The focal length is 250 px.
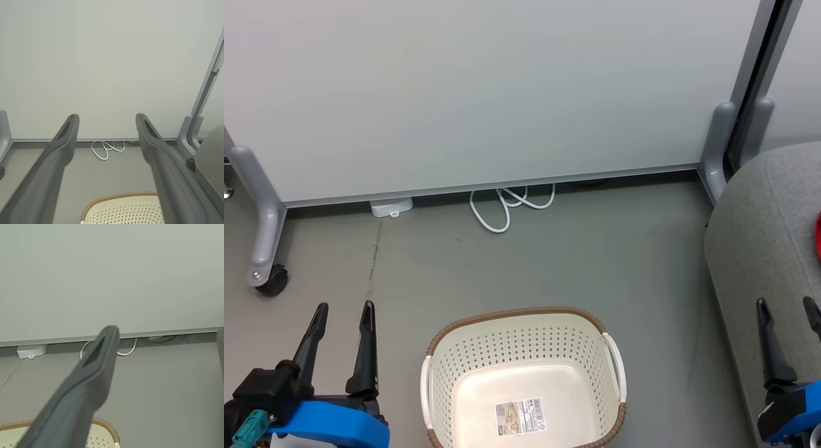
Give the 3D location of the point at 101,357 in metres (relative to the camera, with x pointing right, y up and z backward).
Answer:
(-0.004, -0.008, -0.094)

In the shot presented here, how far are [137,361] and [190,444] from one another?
332 millimetres

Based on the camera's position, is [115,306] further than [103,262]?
Yes

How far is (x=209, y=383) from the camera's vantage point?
700 mm

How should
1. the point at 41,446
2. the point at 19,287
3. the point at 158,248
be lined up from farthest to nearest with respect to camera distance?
the point at 19,287
the point at 158,248
the point at 41,446

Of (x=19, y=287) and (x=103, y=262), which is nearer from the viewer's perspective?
(x=103, y=262)

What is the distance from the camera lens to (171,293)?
0.730 metres

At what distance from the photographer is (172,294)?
0.731 meters

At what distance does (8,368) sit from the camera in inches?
37.37

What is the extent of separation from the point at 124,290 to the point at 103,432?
40.9cm

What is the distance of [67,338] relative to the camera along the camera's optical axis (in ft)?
2.932

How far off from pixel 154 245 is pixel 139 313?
22.2 cm

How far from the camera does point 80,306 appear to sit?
0.808 metres

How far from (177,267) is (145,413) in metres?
0.411

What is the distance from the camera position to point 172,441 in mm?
592

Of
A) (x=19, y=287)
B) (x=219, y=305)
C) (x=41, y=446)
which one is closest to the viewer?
(x=41, y=446)

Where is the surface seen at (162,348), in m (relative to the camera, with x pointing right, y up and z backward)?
(0.175, -0.047, -0.866)

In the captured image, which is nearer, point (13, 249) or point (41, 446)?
point (41, 446)

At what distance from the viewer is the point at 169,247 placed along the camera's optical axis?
2.127 ft

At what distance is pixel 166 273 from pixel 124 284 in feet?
0.420

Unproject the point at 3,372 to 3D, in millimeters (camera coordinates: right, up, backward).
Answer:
(-353, -121, -931)

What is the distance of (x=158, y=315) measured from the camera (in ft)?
2.572

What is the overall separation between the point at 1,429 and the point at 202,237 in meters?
0.629
